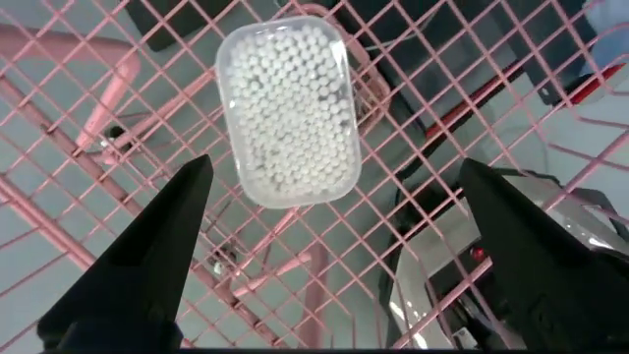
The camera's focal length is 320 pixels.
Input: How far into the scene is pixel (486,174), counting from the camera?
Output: 0.114 m.
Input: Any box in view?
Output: Yes.
